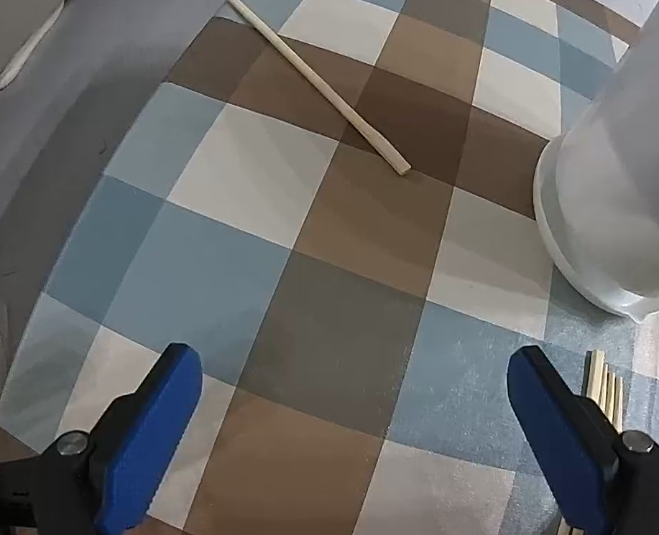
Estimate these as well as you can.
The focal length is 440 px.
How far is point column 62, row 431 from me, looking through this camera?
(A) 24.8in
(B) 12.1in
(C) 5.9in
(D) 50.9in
(C) 5.9in
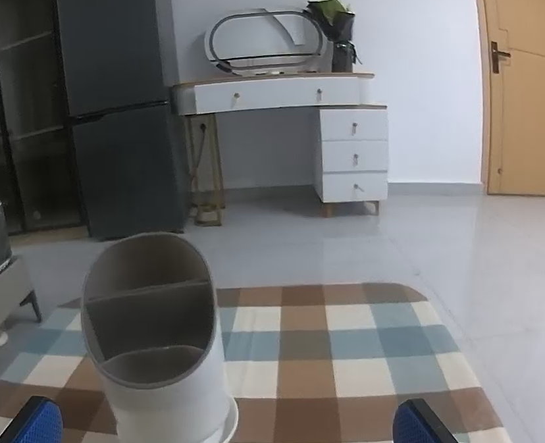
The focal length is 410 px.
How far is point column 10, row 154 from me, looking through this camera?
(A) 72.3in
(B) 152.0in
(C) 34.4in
(A) 72.3in
